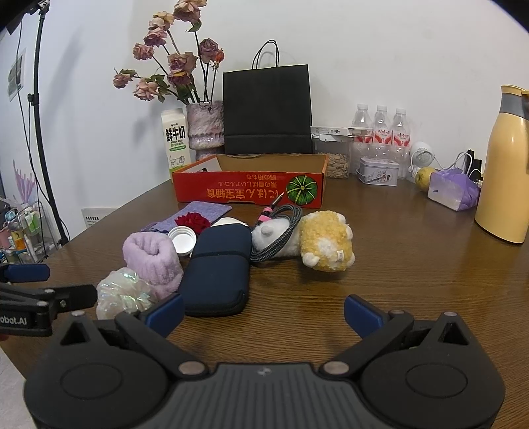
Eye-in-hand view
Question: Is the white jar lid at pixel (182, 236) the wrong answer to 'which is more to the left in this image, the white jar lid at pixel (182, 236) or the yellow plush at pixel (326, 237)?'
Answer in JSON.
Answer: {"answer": "no"}

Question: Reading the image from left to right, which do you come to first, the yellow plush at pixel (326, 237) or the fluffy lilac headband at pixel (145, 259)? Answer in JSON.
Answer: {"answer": "the fluffy lilac headband"}

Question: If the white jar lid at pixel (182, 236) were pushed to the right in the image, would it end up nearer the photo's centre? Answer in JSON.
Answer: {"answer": "yes"}

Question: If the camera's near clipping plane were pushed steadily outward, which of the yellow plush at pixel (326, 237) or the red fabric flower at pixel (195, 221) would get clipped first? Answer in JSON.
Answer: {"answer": "the yellow plush"}

